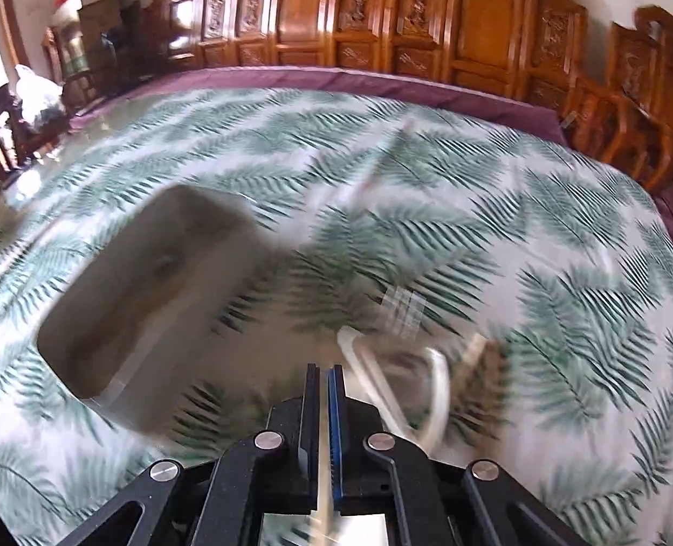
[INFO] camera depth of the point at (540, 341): 0.234 m
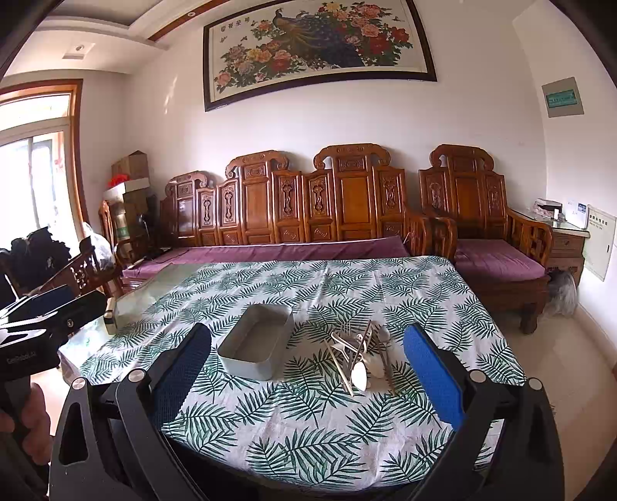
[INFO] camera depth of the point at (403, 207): 1.448 m
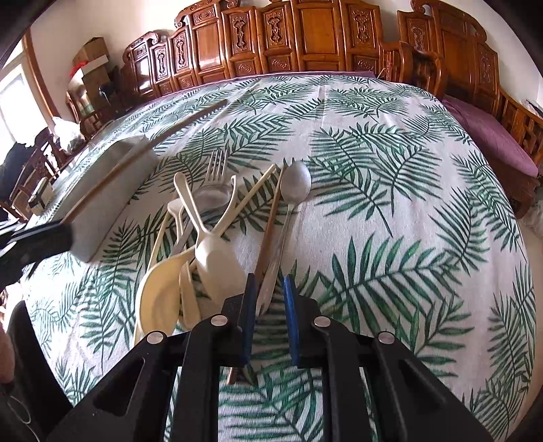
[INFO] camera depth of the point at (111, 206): 0.220 m
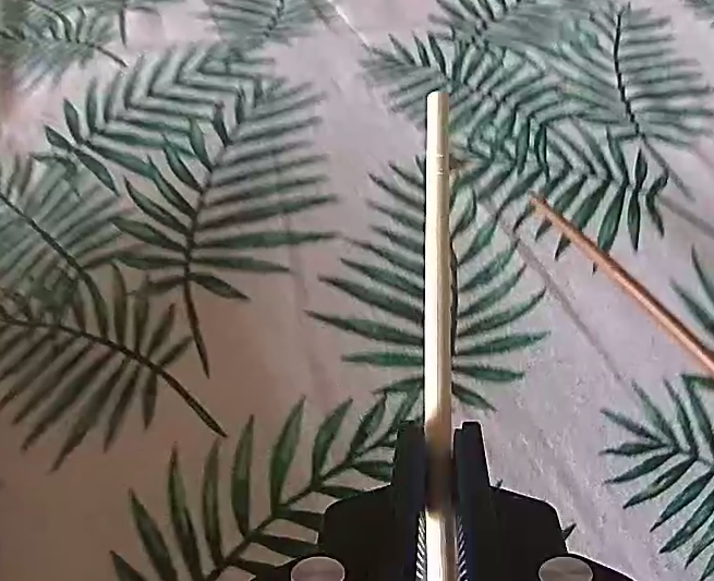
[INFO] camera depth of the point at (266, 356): 0.227 m
